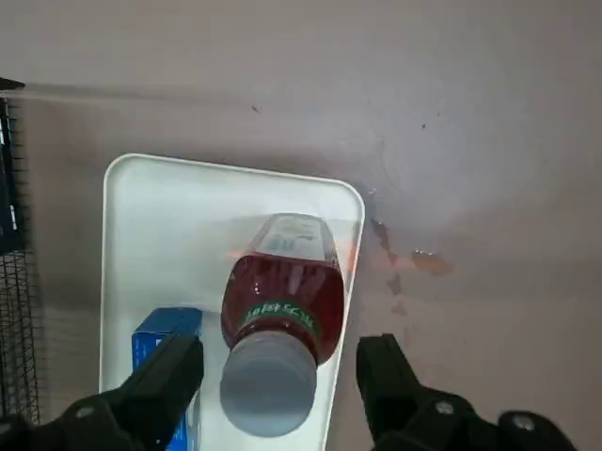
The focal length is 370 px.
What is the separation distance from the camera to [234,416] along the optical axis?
0.146m

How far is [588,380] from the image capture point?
414 millimetres

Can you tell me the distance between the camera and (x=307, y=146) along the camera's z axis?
36.6 centimetres

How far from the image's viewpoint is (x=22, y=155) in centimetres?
37.0

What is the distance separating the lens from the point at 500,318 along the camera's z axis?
0.400 m

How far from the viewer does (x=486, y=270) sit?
0.389 meters

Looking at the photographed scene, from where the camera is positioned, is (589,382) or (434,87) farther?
(589,382)

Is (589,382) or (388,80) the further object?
(589,382)

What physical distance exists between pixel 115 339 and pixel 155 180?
18.9 centimetres

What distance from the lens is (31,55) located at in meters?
0.353

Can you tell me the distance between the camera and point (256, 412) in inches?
5.75

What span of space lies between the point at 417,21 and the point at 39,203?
424 mm

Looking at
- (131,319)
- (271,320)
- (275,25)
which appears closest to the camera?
(271,320)

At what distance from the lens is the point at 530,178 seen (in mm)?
369

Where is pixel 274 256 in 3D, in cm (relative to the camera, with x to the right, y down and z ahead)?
(-1.8, 1.6, 22.0)

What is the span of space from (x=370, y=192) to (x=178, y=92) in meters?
0.216

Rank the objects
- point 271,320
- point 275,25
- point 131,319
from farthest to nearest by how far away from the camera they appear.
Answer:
1. point 131,319
2. point 275,25
3. point 271,320

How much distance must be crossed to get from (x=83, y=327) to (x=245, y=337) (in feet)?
1.119

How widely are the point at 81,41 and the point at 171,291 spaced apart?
0.869 feet

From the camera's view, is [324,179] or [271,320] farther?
[324,179]

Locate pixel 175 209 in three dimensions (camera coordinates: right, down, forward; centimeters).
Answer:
(-13.4, -2.1, 37.9)

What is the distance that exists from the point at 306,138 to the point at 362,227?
0.108m

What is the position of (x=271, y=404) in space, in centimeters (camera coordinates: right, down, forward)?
(-1.3, 7.0, 14.5)
